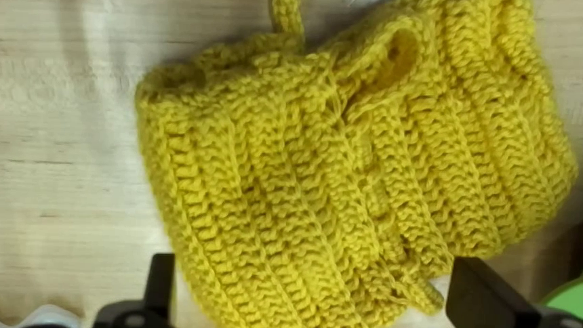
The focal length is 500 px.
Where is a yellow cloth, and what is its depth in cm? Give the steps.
Position in the image: (318, 181)
Endpoints: (166, 235), (544, 66)
Span in pixels = √((544 − 166)² + (235 − 66)²) = 414 px
True span ≈ 19.3 cm
Distance = focal length × true span ÷ span in pixels = 500 × 19.3 ÷ 414 = 23.3 cm
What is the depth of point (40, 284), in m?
0.287
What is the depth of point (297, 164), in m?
0.231
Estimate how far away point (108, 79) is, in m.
0.247
